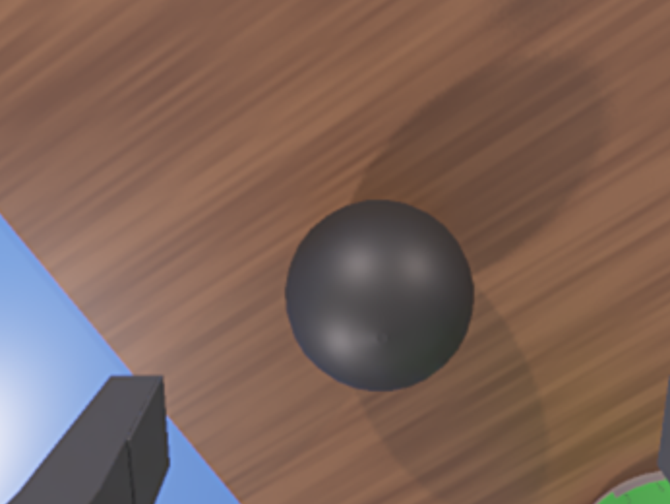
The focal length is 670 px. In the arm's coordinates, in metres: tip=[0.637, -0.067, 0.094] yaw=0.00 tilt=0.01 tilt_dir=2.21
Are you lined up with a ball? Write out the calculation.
Ball: pixel (380, 295)
Where the gripper would land: (405, 347)
Offset right in the image: about -0.005 m
Offset up in the image: about 0.010 m
Image right, in the arm's axes = (cos(yaw), sin(yaw)) = (cos(0.00), sin(0.00)) = (1.000, 0.000)
Image up, in the arm's axes = (-sin(yaw), cos(yaw)) = (0.000, 1.000)
Move = offset right * image right + offset up * image up = -0.005 * (1.000, 0.000) + 0.010 * (0.000, 1.000) = (-0.005, 0.010) m
Goal = tip + move = (0.637, -0.067) + (-0.005, 0.010) = (0.632, -0.057) m
Length of the move = sqrt((-0.005)^2 + 0.010^2) = 0.011 m
Lined up (within 0.02 m)? 0.011 < 0.02, so yes
